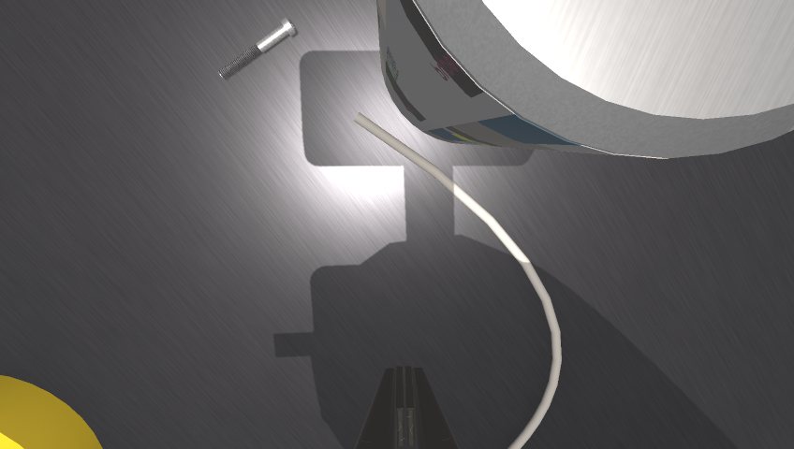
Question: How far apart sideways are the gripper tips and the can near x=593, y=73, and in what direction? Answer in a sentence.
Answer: The lateral offset of the can near x=593, y=73 from the gripper fingertips is 1.7 cm right.

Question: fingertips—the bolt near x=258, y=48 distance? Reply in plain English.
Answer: Straight-line range from the fingertips to the bolt near x=258, y=48: 12.8 cm.

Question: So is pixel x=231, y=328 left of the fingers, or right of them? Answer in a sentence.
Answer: Compared with the jaws, pixel x=231, y=328 is off to the left.

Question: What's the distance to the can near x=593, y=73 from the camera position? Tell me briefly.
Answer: The can near x=593, y=73 is at a depth of 3.8 cm.

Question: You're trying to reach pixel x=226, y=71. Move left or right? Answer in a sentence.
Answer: With respect to the fingers, pixel x=226, y=71 is located on the left.

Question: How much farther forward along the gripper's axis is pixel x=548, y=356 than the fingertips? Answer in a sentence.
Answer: Along the tool axis, pixel x=548, y=356 sits beyond the tool tip by 5.0 cm.

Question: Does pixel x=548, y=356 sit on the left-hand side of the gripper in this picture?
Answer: no

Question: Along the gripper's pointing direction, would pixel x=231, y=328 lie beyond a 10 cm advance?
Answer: no

